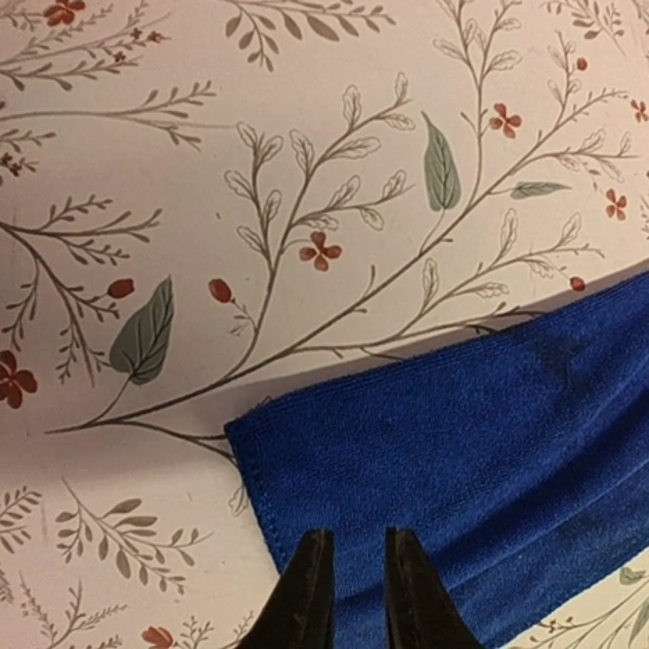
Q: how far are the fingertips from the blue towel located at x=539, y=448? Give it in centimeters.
around 9.8 cm
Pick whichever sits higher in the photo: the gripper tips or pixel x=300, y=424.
pixel x=300, y=424
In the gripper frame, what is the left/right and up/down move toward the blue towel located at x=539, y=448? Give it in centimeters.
right: 6.8 cm / down: 3.1 cm
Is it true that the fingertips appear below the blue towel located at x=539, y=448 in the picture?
yes
